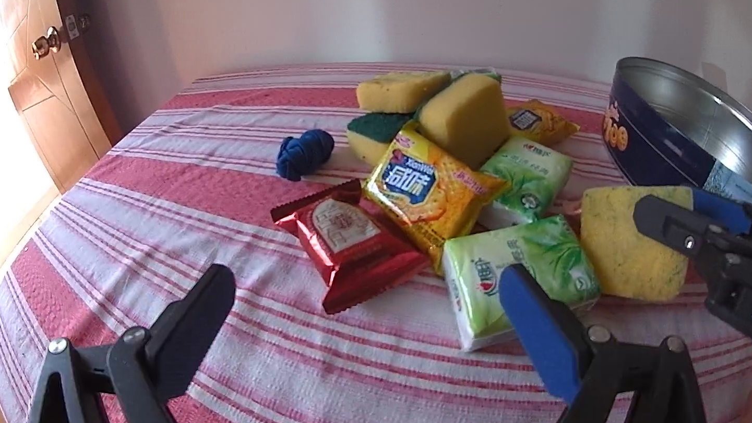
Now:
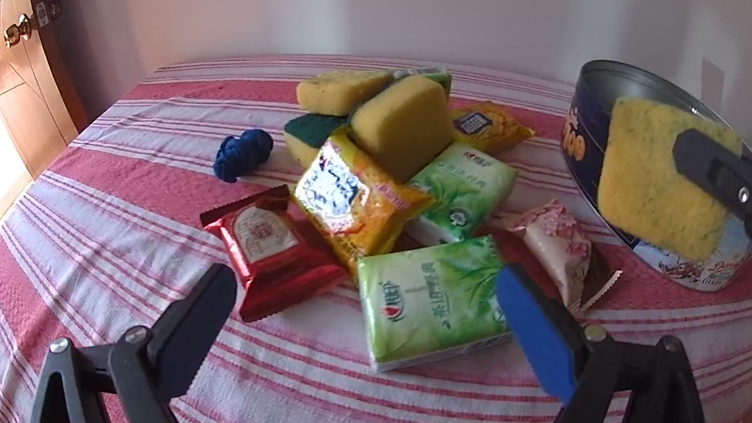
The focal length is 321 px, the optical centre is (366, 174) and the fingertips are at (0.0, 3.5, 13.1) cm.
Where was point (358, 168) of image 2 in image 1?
[434, 158]
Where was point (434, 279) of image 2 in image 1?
[520, 255]
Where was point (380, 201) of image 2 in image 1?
[459, 187]
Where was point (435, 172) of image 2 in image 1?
[501, 162]
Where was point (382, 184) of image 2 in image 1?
[460, 171]
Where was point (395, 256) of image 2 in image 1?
[481, 236]
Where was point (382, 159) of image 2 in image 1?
[452, 150]
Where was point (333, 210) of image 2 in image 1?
[411, 199]
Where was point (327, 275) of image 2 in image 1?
[409, 263]
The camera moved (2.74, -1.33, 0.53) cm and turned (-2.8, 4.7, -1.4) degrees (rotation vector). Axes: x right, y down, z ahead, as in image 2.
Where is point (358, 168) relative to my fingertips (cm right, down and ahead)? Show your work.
Same point in image 1: (434, 158)
Lens distortion: small
Corrected for the turn = (434, 158) rotated by (2.8, -4.7, 1.4) degrees = (408, 144)
Parallax in x = 408 - 358 = 50 px
Pixels from centre = 408 - 366 = 42 px
Depth = (focal length × move right - pixels from centre × move ahead) / parallax = (321 × 2.74 - 42 × 0.53) / 50 = (879.54 - 22.26) / 50 = 857.28 / 50 = 17.1 cm
Right of the camera = (x - centre x) × depth / focal length = (358 - 366) × 17.1 / 321 = -0.4 cm
Down from the camera = (y - centre y) × depth / focal length = (168 - 174) × 17.1 / 321 = -0.3 cm
Offset = (right, down, depth) - fingertips = (-0.4, -0.3, 17.1) - (0.0, 3.5, 13.1) = (-0.4, -3.8, 4.0) cm
Between the fingers? no
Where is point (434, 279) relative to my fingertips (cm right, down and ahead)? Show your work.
Same point in image 1: (520, 255)
Lens distortion: too large to triangulate
Estimated depth ≈ 12.7 cm
Right of the camera ≈ 2.9 cm
Down from the camera ≈ 4.4 cm
Offset = (right, down, depth) - fingertips = (2.9, 4.4, 12.7) - (0.0, 3.5, 13.1) = (2.9, 0.9, -0.4) cm
Between the fingers? maybe
